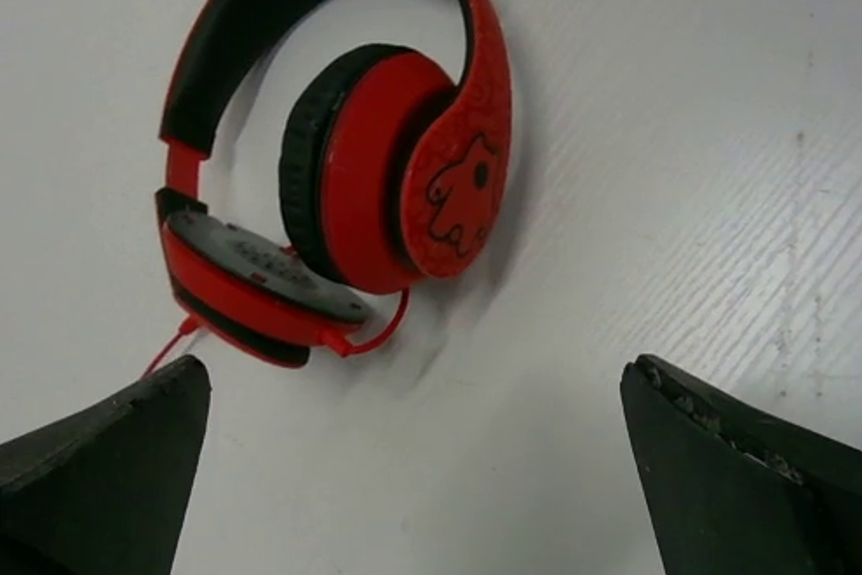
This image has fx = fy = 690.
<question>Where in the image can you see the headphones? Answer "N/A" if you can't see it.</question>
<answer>(364, 154)</answer>
